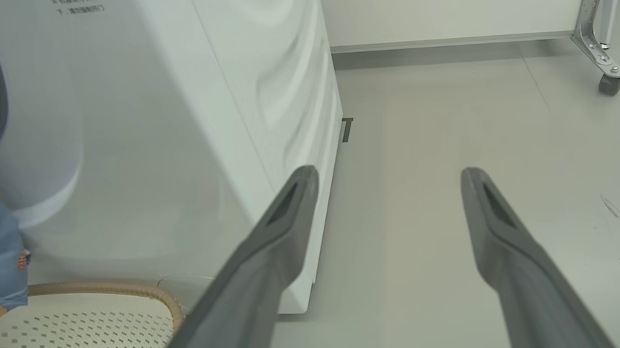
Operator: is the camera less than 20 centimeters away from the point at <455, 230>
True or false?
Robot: false
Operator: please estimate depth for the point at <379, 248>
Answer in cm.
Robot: 55.4 centimeters
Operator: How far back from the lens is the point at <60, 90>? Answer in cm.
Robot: 27.2 centimeters
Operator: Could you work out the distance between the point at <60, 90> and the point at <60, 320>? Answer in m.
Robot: 0.334 meters
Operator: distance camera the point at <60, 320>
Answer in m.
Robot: 0.486 meters
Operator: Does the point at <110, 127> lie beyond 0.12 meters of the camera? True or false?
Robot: true
